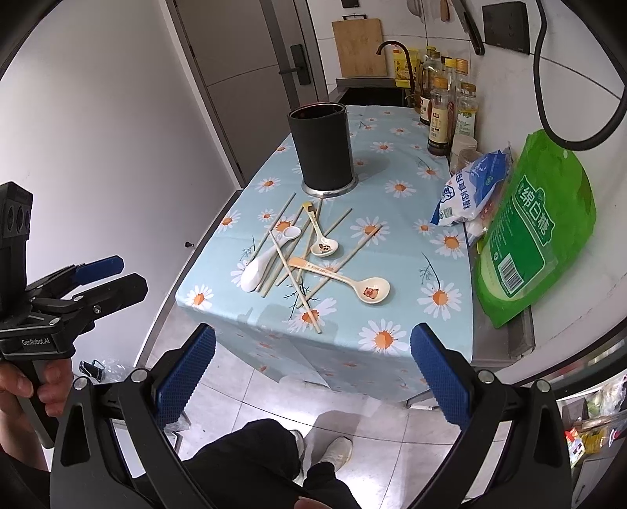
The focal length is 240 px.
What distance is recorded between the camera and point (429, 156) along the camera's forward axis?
0.499m

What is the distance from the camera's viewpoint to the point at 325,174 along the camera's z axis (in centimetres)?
43.0

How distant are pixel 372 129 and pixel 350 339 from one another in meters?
0.615

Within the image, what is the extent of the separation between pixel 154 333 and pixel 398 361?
164.2 centimetres

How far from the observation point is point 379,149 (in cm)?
54.5

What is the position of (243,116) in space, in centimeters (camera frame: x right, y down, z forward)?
(-48.6, -103.9, 147.5)

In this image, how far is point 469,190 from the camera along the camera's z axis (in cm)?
32.2

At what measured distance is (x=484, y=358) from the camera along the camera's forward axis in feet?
0.733

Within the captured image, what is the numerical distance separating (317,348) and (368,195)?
0.292 metres

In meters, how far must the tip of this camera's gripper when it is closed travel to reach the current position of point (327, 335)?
0.174

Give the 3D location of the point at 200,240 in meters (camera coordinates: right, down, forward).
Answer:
(-0.878, -0.155, 1.768)

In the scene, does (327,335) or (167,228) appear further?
(167,228)

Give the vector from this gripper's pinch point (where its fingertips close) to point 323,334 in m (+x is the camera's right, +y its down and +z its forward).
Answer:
(0.015, 0.057, 0.165)

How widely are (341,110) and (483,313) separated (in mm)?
411

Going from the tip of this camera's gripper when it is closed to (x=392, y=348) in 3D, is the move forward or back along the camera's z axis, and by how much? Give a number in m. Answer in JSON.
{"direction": "forward", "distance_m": 0.135}

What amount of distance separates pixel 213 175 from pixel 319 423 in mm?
1875

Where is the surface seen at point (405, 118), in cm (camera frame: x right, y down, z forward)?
(32.0, -47.5, 66.2)

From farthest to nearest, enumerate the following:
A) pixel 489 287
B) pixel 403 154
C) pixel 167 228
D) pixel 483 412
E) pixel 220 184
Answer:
pixel 220 184
pixel 167 228
pixel 403 154
pixel 489 287
pixel 483 412

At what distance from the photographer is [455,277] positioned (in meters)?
0.300

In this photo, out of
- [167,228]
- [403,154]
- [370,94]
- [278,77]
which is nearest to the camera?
[403,154]

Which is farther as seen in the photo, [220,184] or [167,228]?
[220,184]

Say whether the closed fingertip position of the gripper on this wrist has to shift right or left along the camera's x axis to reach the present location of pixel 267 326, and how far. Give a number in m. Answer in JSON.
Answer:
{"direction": "left", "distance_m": 0.061}

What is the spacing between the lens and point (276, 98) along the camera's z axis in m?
1.313

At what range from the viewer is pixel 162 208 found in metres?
1.369

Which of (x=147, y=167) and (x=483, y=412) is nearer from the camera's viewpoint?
(x=483, y=412)

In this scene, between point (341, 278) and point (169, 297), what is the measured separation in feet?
5.201

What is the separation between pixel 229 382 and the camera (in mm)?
1121
